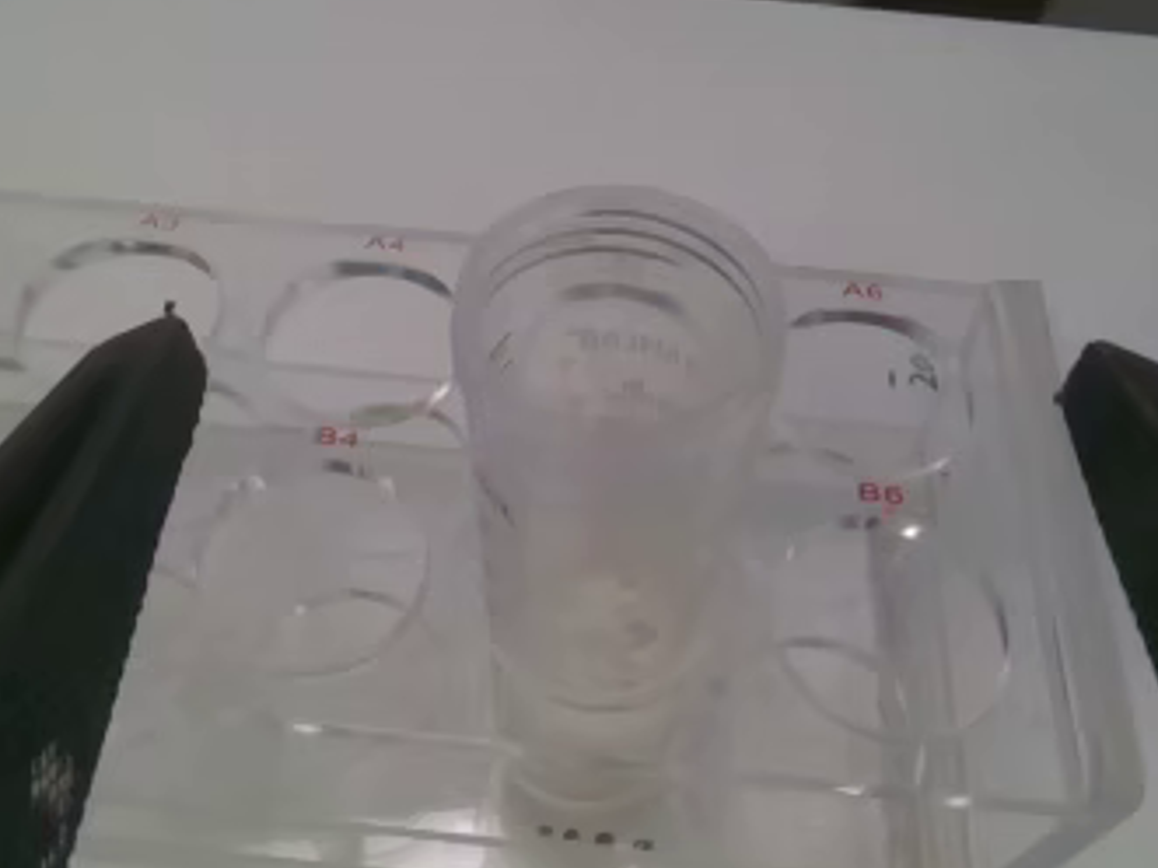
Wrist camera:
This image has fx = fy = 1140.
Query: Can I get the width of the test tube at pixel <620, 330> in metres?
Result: A grasp on the test tube at pixel <620, 330> requires a jaw opening of about 0.027 meters.
